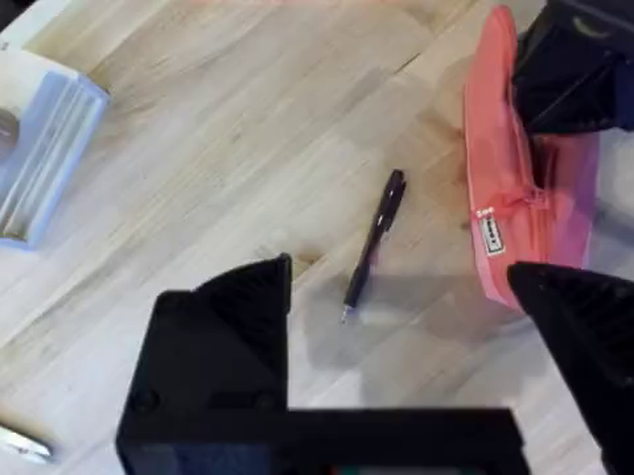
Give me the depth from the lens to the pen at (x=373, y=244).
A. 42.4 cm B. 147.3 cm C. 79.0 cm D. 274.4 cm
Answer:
A. 42.4 cm
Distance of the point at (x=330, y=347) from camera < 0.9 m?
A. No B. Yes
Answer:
B. Yes
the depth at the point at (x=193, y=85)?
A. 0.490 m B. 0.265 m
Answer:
A. 0.490 m
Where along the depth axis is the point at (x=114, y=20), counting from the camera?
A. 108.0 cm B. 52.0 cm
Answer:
B. 52.0 cm
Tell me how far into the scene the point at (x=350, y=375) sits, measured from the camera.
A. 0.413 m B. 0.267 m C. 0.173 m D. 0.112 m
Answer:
A. 0.413 m
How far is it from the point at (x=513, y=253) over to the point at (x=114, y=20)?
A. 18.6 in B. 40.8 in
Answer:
A. 18.6 in
